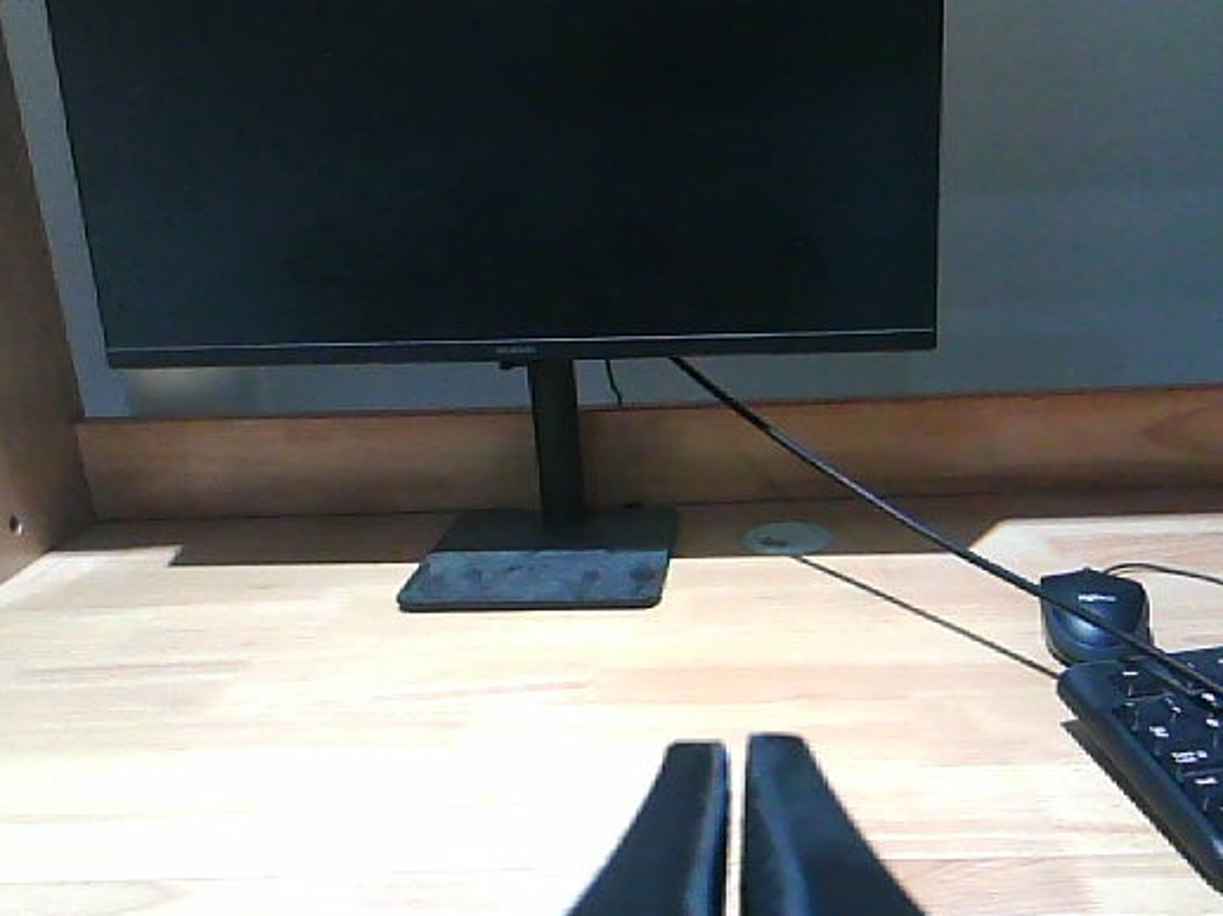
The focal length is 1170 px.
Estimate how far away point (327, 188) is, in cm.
72.3
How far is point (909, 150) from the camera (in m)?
0.721
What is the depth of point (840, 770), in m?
0.573
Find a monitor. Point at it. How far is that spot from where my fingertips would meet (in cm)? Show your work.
Where the fingertips would meet: pixel (736, 820), depth ≈ 12.0 cm
Monitor: pixel (500, 178), depth ≈ 72.3 cm
Ahead = object depth − fingertip depth = 72.3 − 12.0 = 60.3 cm
Right of the fingertips ≈ -14.5 cm
Down from the fingertips ≈ -24.5 cm
Straight-line distance = √(ahead² + right² + down²) = √(60.3² + (-14.5)² + (-24.5)²) = 66.7 cm
